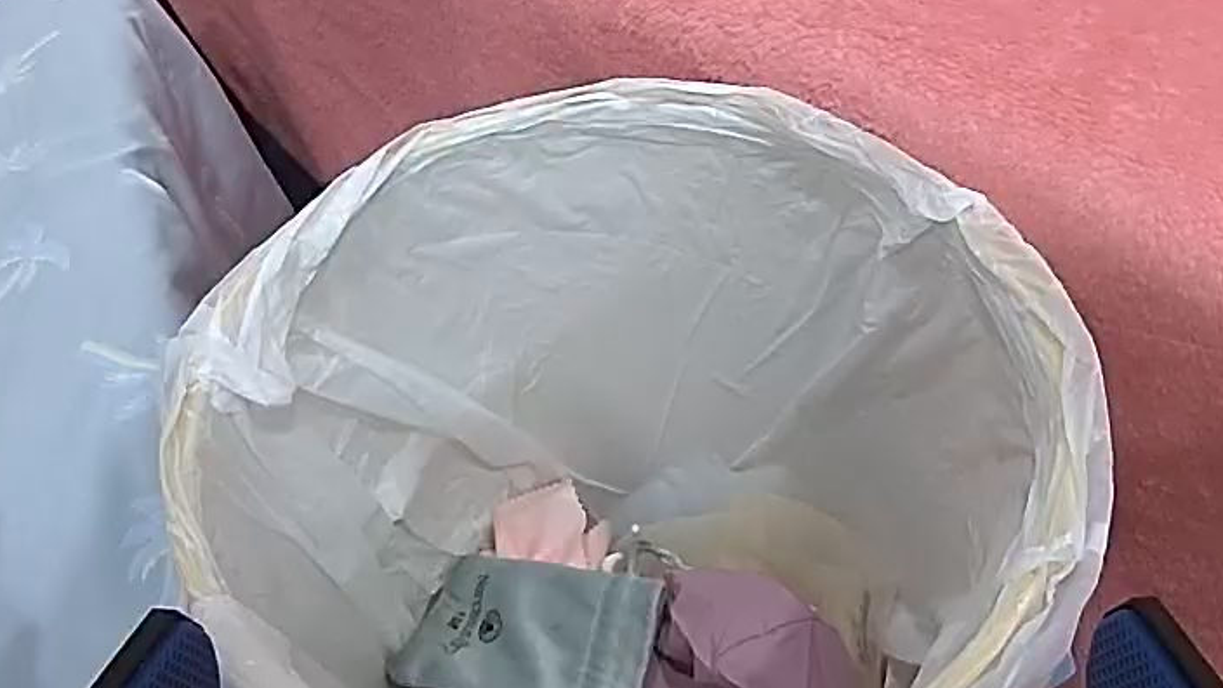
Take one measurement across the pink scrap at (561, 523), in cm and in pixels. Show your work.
Physical size ≈ 4.7 cm
Opposite edges: (493, 514), (602, 529)
Size in pixels = √((602 - 493)² + (529 - 514)²) = 110 px
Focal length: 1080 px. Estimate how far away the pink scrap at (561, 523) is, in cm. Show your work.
Depth = focal length × physical size / size in pixels = 1080 × 4.7 / 110 = 46.1 cm
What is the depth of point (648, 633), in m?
0.40
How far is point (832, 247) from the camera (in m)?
0.36
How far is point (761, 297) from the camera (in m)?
0.39
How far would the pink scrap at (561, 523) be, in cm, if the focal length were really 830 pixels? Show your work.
Depth = focal length × physical size / size in pixels = 830 × 4.7 / 110 = 35.5 cm
